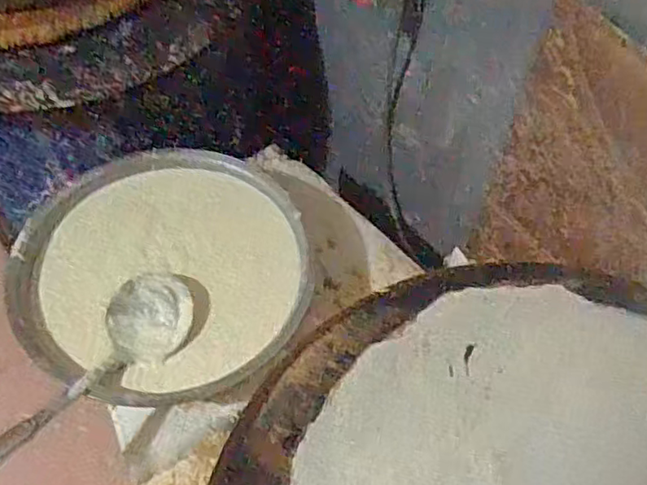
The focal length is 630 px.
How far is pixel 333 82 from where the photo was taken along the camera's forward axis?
1.040m

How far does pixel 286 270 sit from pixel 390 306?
0.935 ft

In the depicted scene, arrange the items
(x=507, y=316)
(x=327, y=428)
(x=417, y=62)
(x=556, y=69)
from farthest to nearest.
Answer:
(x=417, y=62) → (x=556, y=69) → (x=507, y=316) → (x=327, y=428)

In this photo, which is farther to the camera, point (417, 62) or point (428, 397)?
point (417, 62)

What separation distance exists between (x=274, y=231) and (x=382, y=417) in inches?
15.16

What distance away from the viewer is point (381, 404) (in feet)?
1.617

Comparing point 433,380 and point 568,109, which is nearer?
point 433,380

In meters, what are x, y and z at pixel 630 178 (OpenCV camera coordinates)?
(0.317, -0.066, 0.664)

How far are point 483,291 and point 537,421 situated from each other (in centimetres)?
12.3

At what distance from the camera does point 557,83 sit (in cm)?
69.6

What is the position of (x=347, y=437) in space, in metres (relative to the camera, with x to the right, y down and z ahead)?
(0.018, 0.147, 0.477)

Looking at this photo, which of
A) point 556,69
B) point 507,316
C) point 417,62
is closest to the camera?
point 507,316

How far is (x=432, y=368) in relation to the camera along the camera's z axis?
0.509 metres

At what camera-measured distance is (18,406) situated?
0.783 m

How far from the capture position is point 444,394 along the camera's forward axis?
1.628 ft

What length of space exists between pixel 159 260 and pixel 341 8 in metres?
0.487

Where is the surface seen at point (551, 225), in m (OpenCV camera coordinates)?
(0.283, -0.022, 0.796)

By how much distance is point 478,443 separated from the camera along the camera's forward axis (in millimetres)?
474

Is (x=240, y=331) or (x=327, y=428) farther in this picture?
(x=240, y=331)

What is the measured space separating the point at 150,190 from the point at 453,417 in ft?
1.697

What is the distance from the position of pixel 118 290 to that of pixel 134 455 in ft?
0.631

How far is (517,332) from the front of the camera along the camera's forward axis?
0.529 meters

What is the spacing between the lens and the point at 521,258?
0.862 metres
